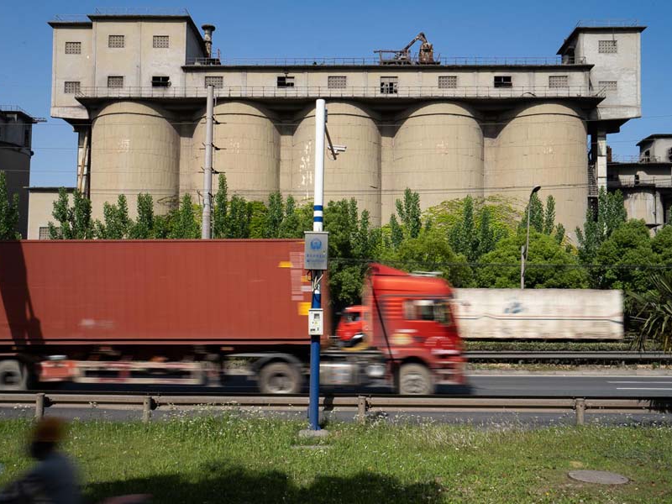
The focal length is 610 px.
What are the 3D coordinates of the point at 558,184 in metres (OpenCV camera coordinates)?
(24.13, -7.34, 66.49)

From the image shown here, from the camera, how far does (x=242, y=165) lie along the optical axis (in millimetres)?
67617

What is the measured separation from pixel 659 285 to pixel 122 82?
6811cm

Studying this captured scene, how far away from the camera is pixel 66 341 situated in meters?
17.6

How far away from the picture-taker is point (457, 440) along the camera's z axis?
11.2 metres

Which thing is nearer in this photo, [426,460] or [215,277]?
[426,460]

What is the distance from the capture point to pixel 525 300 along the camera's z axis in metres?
35.8

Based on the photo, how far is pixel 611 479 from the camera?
912 centimetres

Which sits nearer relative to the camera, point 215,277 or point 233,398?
point 233,398

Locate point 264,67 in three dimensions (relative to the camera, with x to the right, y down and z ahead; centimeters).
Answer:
(-813, -2087, 6966)

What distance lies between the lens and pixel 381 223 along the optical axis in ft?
230

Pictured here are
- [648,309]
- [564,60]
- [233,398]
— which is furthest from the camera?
[564,60]

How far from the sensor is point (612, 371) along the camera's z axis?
90.0 ft

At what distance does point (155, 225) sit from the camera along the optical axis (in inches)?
2470

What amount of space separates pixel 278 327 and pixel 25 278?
743cm

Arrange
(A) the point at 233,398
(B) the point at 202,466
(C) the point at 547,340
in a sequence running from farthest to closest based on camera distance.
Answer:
(C) the point at 547,340 > (A) the point at 233,398 > (B) the point at 202,466

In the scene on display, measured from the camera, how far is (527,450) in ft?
35.2

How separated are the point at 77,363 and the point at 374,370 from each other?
8.47 metres

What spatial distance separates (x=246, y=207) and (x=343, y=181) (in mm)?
11389

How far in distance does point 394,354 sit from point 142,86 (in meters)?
61.2

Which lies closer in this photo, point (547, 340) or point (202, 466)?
point (202, 466)

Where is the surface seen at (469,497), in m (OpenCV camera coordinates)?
(1.82, 3.34, 8.35)

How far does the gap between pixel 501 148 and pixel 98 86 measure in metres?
46.2
